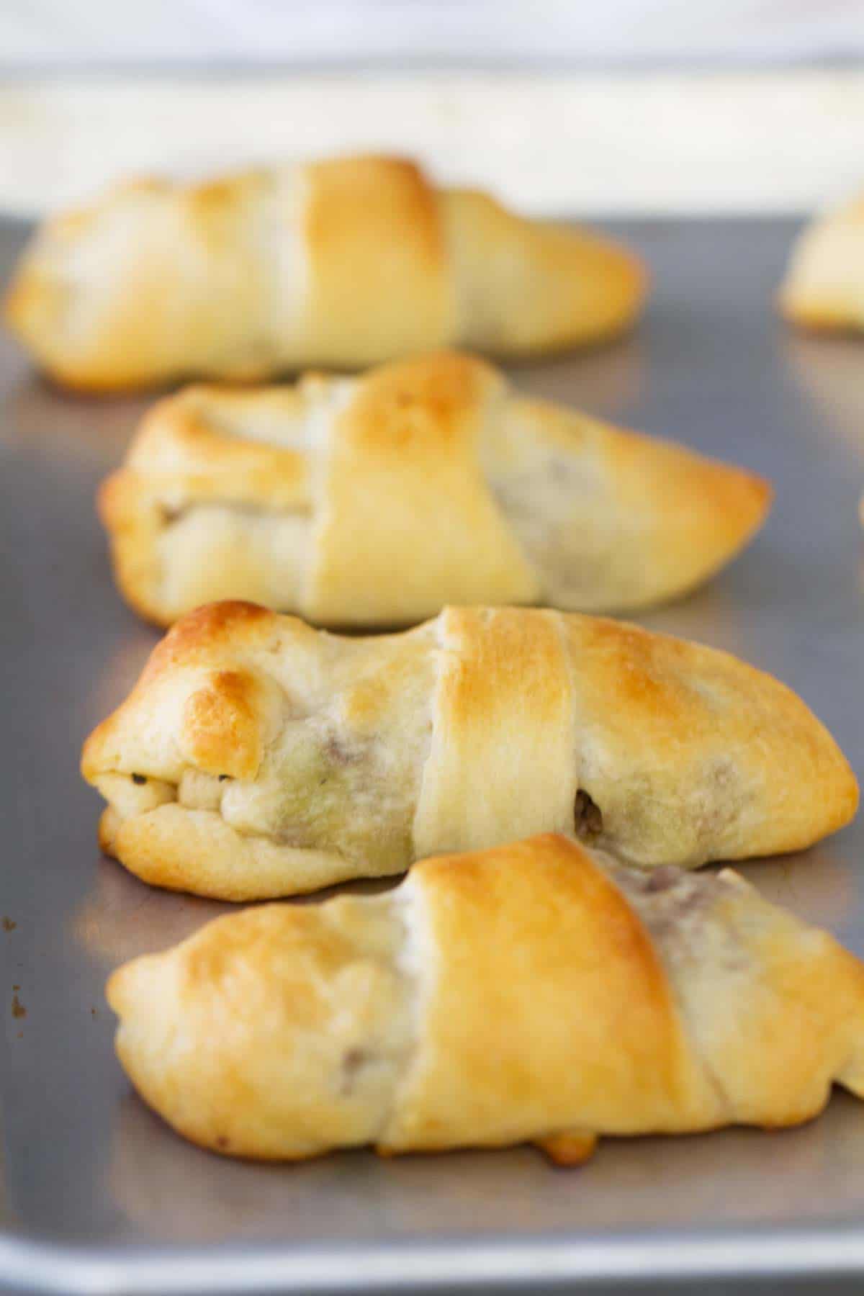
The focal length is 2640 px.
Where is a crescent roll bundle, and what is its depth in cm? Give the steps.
Location: (411, 499)
Edge pixels: (100, 494), (763, 505)
Size in the image = √((763 - 100)² + (505 - 494)²) = 663 px
Real size ≈ 11.3 cm
Depth = focal length · real size / size in the image = 2640 · 11.3 / 663 = 45.0 cm
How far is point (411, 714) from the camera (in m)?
0.379
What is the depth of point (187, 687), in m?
0.380
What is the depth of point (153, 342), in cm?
53.4
